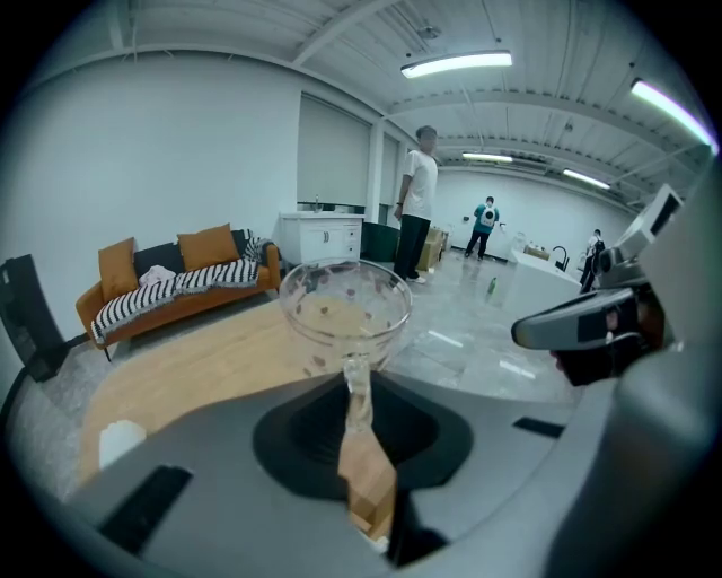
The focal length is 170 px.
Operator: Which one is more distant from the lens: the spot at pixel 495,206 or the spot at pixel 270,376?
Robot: spot at pixel 495,206
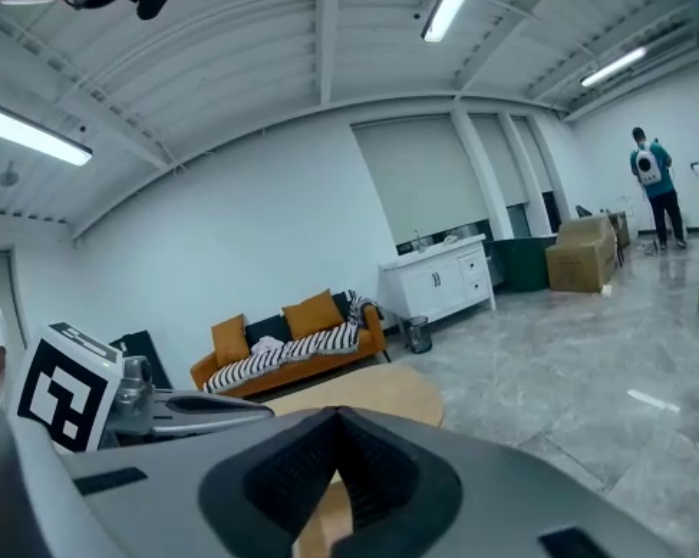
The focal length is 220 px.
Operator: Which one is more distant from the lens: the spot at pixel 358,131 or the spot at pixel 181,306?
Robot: spot at pixel 358,131
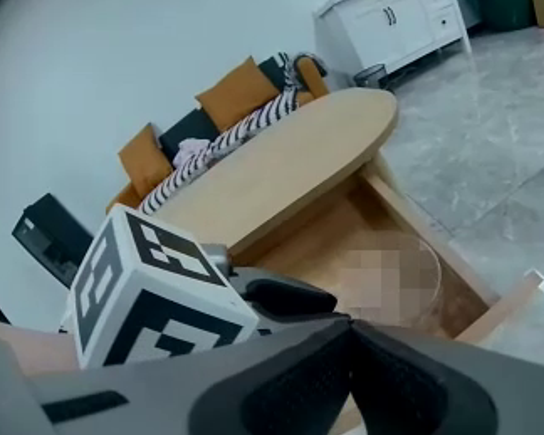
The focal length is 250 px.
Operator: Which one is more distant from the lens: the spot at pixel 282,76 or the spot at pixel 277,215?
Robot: spot at pixel 282,76
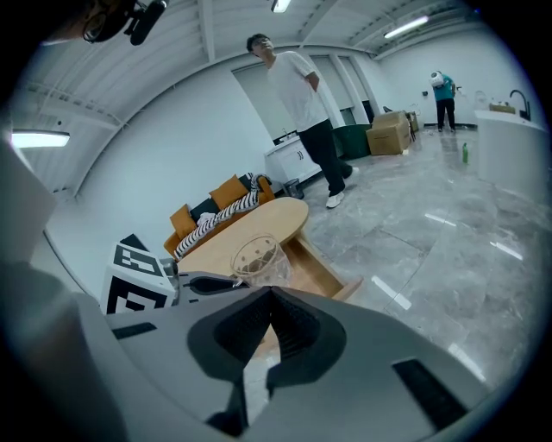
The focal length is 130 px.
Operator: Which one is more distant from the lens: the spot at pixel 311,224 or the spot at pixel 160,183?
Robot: spot at pixel 160,183
